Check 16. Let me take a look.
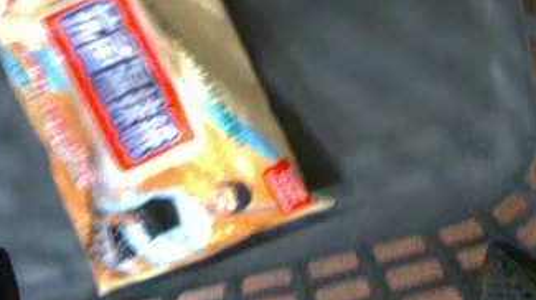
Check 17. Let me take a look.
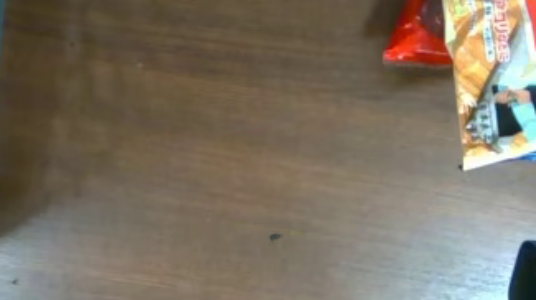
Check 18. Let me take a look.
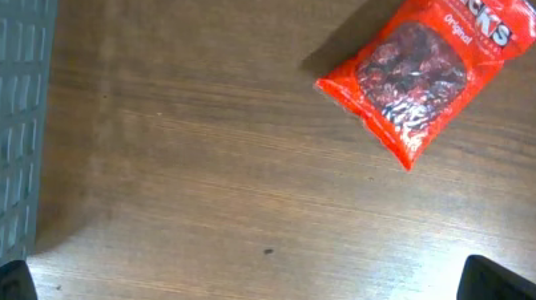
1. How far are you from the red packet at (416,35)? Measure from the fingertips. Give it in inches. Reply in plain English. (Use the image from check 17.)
The distance separating the red packet at (416,35) from the fingertips is 11.6 in.
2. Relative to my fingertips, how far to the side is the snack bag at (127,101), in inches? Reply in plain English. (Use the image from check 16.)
Compared with the fingertips, the snack bag at (127,101) sits off to the side by 2.4 in to the left.
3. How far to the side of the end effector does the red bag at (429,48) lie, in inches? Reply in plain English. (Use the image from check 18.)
To be in line with the red bag at (429,48), the fingertips should slide 5.7 in to the right.
